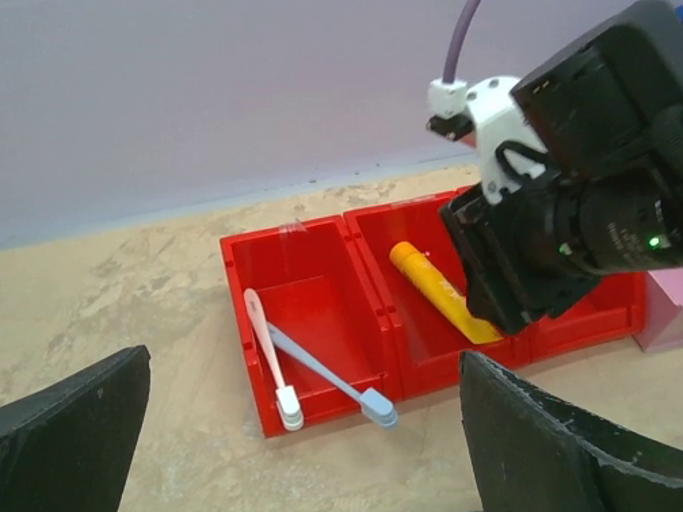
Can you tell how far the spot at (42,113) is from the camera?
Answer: Approximately 21.0 inches.
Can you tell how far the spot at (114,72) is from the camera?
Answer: Approximately 20.8 inches.
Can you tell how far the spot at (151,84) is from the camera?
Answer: Approximately 21.5 inches.
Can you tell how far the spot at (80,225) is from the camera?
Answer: Approximately 24.3 inches.
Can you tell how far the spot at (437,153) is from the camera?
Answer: Approximately 28.2 inches.
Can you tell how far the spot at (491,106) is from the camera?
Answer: Approximately 12.7 inches.
